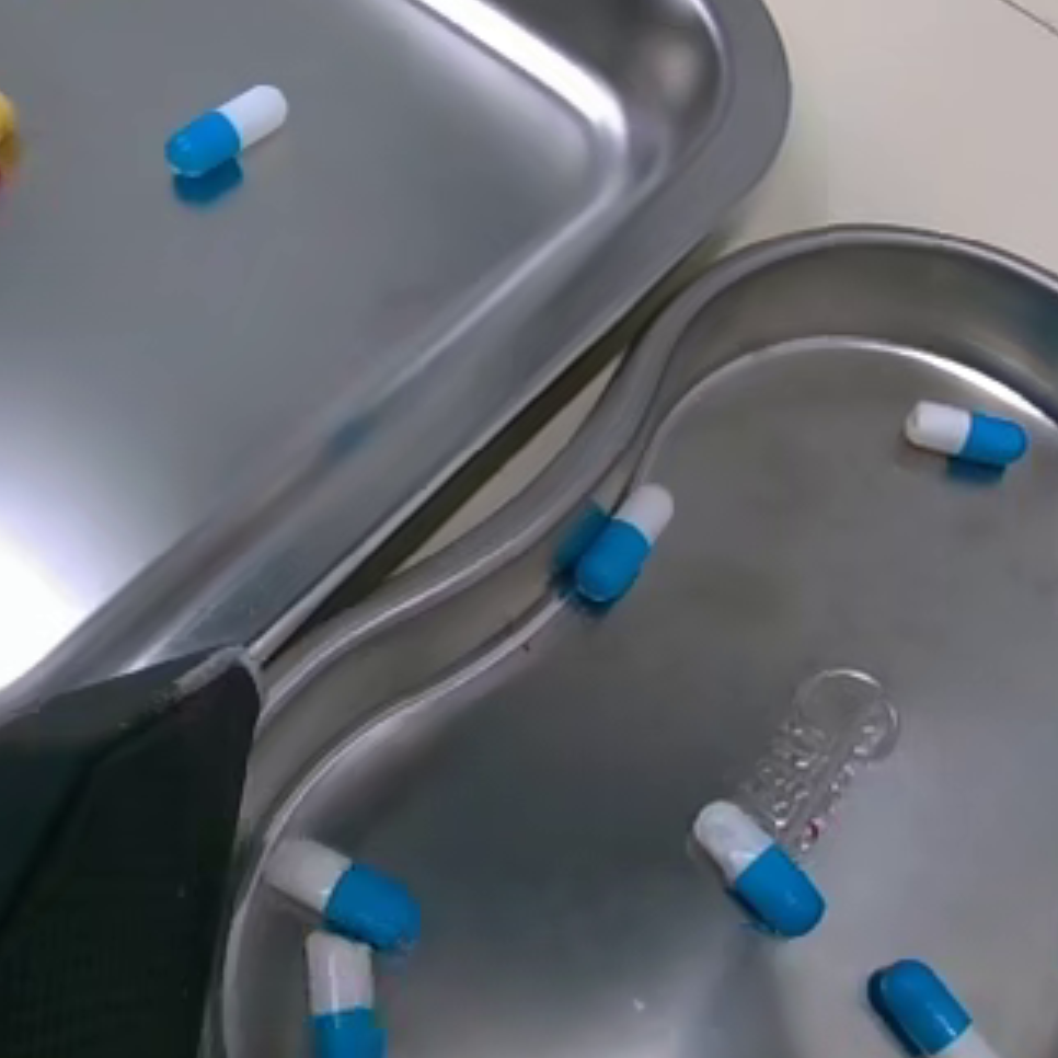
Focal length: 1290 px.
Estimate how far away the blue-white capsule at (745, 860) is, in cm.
16.8
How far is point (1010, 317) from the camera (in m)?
0.207
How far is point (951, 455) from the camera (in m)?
0.210
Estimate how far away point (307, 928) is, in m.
0.153
